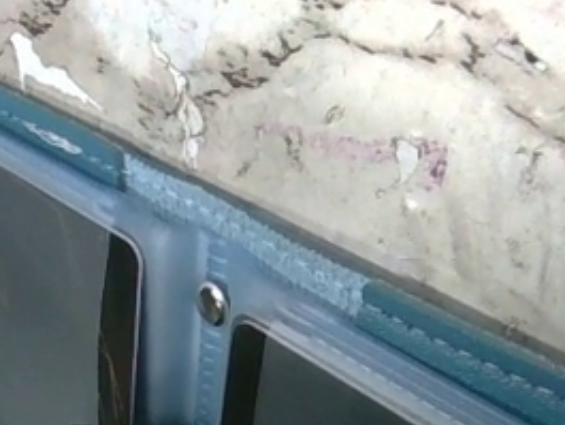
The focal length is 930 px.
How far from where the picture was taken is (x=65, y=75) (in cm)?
14.1

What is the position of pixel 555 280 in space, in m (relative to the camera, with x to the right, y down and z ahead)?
(0.028, 0.008, 0.101)

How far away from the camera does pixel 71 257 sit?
145 millimetres

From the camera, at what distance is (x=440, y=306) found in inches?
4.36

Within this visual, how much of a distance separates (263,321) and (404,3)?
0.044 m

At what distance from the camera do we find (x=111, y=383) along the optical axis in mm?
148

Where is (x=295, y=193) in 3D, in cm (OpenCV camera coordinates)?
(0.1, -0.2, 11.9)

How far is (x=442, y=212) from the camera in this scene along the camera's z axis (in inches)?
4.21

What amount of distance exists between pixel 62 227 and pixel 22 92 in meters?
0.023

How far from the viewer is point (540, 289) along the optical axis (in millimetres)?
102

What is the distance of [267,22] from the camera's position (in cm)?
11.4

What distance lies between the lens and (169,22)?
4.89 inches

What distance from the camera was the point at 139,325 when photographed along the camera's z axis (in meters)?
0.139

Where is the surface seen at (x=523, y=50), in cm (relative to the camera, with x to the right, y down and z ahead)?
(2.3, -1.5, 9.6)
